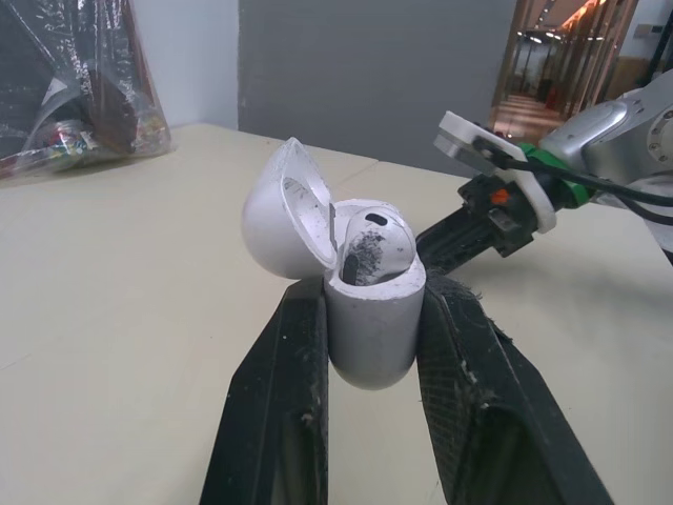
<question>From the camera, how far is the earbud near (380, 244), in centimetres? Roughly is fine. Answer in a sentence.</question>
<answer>From the viewpoint of this photo, the earbud near (380, 244) is 8 centimetres away.</answer>
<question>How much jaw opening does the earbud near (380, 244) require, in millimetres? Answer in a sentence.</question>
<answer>The span of the earbud near (380, 244) from edge to edge is 14 millimetres.</answer>
